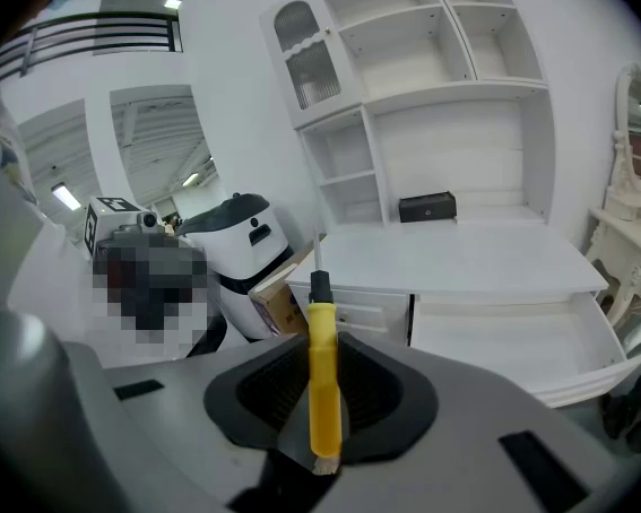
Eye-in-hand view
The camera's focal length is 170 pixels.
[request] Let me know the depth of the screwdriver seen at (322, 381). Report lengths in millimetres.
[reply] Estimated at 102 millimetres.
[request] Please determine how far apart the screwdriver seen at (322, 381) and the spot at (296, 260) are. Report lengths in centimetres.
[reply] Roughly 75.5 centimetres.
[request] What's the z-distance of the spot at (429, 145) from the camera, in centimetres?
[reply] Somewhere near 58.1 centimetres.
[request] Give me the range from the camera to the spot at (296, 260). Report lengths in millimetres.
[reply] That's 844 millimetres.
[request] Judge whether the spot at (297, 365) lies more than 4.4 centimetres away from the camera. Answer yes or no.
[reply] Yes.
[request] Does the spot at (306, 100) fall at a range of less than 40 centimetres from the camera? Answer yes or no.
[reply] No.
